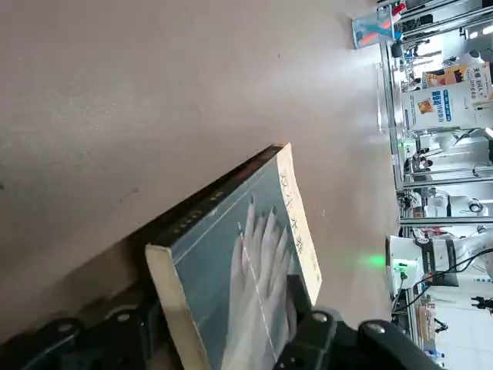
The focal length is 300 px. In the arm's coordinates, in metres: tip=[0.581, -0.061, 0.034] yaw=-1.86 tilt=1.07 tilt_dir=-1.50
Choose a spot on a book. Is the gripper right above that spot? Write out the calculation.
Book: pixel (233, 266)
Going straight down, the gripper lands at: (226, 285)
Gap right in the image ≈ 0.011 m
Gap up in the image ≈ 0.009 m
Image right, in the arm's axes = (cos(yaw), sin(yaw)) = (cos(-1.86), sin(-1.86)) = (-0.285, -0.958)
Image up, in the arm's axes = (-sin(yaw), cos(yaw)) = (0.958, -0.285)
Move = gap right × image right + gap up × image up = 0.011 × (-0.285, -0.958) + 0.009 × (0.958, -0.285) = (0.005, -0.013) m
Target = tip + move = (0.581, -0.061) + (0.005, -0.013) = (0.586, -0.074) m
Distance to move = √(0.005² + (-0.013)²) = 0.014 m
Lined up (within 0.02 m)? 0.014 < 0.02, so yes
